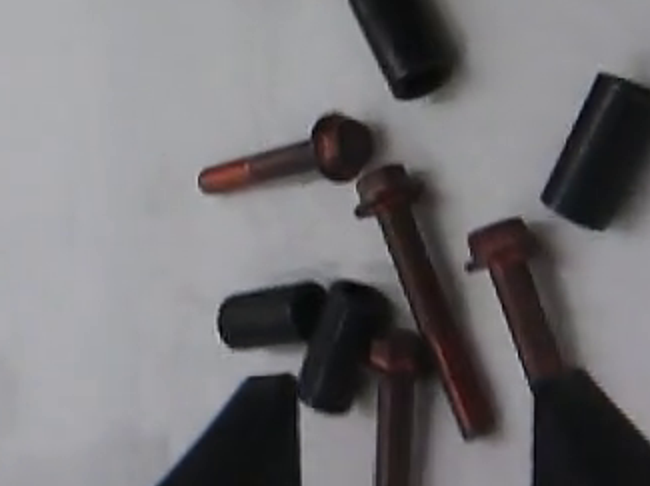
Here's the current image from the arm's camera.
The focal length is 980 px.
What's the range from the camera to the surface at column 255, row 355?
=> around 31.5 cm
Which one is closer to the lens, the surface at column 435, row 81 or the surface at column 83, row 429, in this image?
=> the surface at column 435, row 81
How big is the depth gap between the surface at column 71, row 289 and the surface at column 543, row 163?
=> around 14.6 cm
